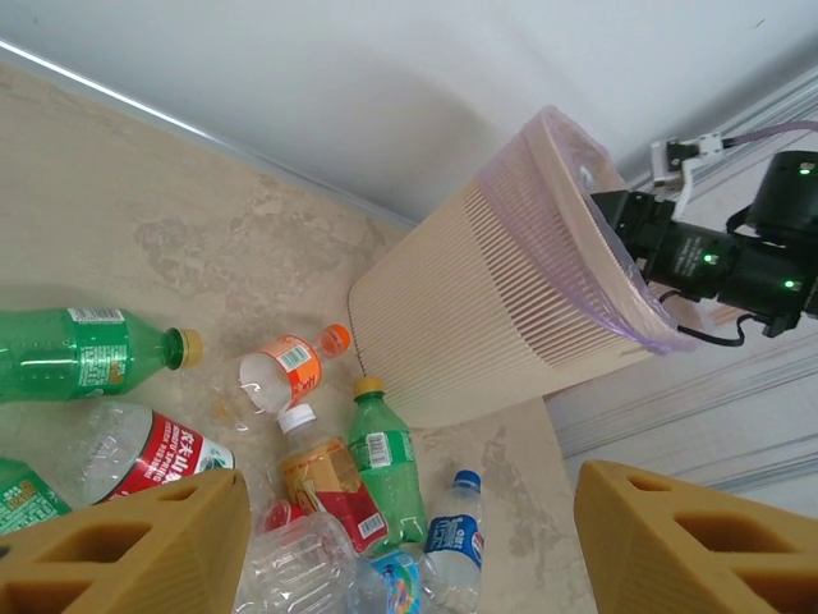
Rotate the picture 270 degrees clockwise. Does the green bottle seen at column 60, row 354 end up above or below the yellow cap seen at column 192, row 339?
A) below
B) above
A
In the camera's view, which way would the yellow cap seen at column 192, row 339 need to slide to line up with the green bottle seen at column 60, row 354: right or left?
A) left
B) right
A
